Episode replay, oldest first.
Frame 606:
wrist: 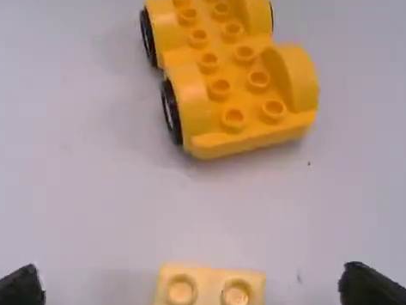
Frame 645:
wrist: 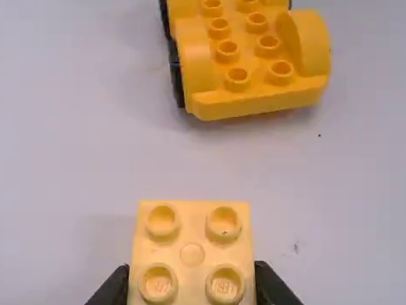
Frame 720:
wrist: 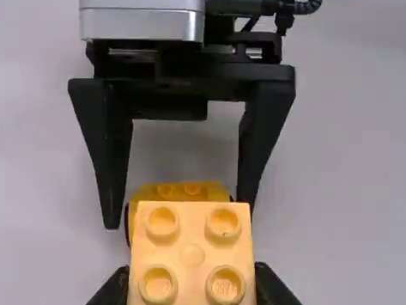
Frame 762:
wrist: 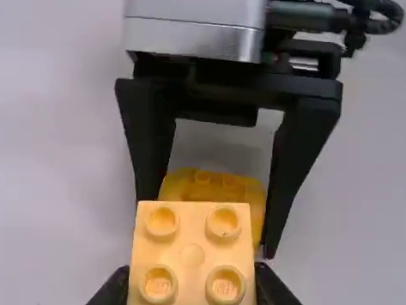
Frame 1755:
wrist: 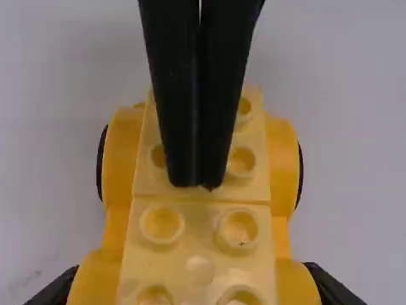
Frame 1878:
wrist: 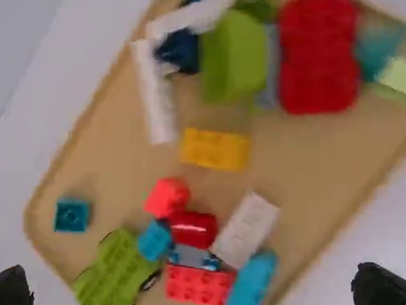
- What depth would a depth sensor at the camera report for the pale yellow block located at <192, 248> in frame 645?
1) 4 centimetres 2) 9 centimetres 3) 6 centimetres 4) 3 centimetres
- 2)
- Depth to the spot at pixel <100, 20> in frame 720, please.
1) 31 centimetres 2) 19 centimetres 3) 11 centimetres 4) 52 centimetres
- 3)
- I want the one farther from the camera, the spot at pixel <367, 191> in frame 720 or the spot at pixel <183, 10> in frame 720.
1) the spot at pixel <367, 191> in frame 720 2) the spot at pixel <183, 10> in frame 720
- 1)
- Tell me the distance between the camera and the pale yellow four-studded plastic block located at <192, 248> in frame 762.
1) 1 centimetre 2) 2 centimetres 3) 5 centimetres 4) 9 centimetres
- 4)
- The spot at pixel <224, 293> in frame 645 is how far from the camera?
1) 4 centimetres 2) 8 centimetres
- 2)
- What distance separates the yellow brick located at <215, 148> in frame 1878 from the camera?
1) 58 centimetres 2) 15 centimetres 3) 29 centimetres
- 3)
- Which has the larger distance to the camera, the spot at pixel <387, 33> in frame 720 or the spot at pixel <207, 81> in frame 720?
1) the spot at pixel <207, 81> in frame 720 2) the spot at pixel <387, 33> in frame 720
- 2)
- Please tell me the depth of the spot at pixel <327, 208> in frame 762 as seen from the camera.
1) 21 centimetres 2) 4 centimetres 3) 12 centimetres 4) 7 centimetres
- 1)
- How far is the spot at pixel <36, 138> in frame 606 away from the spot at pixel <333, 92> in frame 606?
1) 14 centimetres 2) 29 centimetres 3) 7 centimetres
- 1)
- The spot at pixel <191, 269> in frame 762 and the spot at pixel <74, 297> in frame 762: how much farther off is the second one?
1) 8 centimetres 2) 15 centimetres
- 1)
